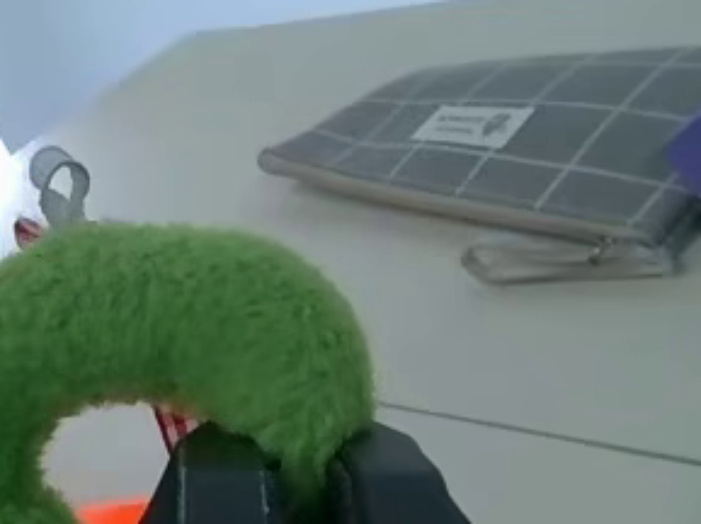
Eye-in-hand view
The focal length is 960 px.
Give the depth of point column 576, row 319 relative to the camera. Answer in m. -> 0.336 m
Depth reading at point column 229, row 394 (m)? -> 0.084 m
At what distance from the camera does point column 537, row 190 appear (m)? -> 0.385 m
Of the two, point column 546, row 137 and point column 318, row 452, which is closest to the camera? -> point column 318, row 452
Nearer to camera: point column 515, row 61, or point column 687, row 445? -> point column 687, row 445
